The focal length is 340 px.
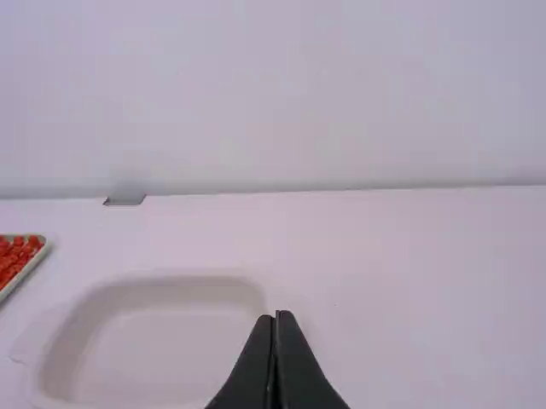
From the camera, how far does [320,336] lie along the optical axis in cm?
32.1

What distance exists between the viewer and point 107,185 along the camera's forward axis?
0.592 metres

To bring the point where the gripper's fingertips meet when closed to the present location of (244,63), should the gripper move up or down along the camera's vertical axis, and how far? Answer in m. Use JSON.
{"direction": "up", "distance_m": 0.253}

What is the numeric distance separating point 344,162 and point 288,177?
100 millimetres

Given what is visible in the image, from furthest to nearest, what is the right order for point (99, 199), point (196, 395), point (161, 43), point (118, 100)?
1. point (99, 199)
2. point (118, 100)
3. point (161, 43)
4. point (196, 395)

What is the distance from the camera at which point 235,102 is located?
52.8 cm

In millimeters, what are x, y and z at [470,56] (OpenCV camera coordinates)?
(298, -231, 503)

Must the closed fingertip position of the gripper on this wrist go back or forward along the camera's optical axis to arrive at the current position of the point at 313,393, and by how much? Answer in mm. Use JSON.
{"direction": "back", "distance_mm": 39}

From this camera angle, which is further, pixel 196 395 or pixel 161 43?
pixel 161 43

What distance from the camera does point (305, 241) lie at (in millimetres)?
455

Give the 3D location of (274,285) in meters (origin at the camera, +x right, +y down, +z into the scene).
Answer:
(0.000, 0.088, 0.382)

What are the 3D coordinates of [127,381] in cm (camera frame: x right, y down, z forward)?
(-12.5, 14.8, 28.3)

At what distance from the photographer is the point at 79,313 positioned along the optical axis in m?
0.311

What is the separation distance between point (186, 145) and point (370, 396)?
449 millimetres

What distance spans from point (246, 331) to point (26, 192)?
522 millimetres

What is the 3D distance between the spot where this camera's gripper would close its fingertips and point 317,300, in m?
0.279

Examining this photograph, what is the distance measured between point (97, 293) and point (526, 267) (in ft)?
1.601

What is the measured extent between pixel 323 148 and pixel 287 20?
7.95 inches

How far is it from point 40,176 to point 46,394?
449 mm

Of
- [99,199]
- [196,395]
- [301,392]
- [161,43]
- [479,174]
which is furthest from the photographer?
[479,174]

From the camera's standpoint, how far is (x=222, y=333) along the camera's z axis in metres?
0.323

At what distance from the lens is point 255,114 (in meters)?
0.537

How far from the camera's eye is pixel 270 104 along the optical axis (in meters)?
0.530

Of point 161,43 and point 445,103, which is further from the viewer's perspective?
point 445,103

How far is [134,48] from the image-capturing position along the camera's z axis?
1.595 feet

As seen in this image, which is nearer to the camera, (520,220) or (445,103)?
(520,220)

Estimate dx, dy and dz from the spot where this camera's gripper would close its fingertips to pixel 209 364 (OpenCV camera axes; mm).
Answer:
(-58, 104, 201)
